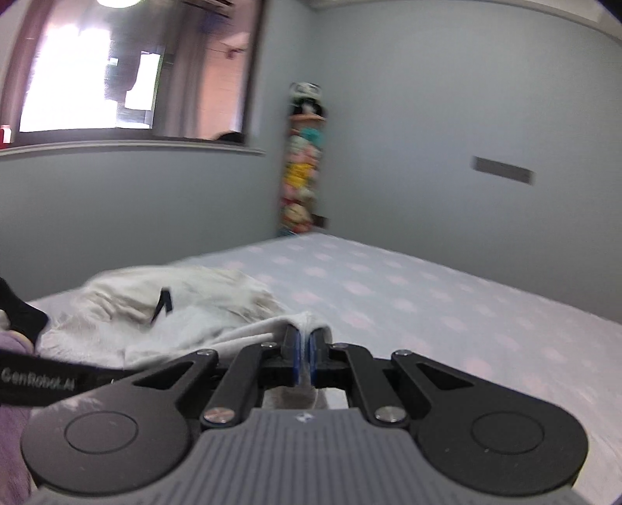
Operator: What depth would a depth sensor at the camera report for the surface at (201, 60)? Round it.
Robot: 1.6 m
Operator: What depth would a depth sensor at the camera report for the surface at (416, 31)? Round it.
Robot: 1.6 m
Operator: What depth would a depth sensor at the camera report for the surface at (267, 136)? Round it.
Robot: 2.0 m
Operator: What depth would a depth sensor at the camera report for the surface at (236, 80)? Round it.
Robot: 1.9 m
Operator: What depth would a depth sensor at the camera report for the surface at (374, 132)? Round it.
Robot: 1.9 m
Operator: What depth would a depth sensor at the camera report for the surface at (493, 297)? Round it.
Robot: 0.9 m
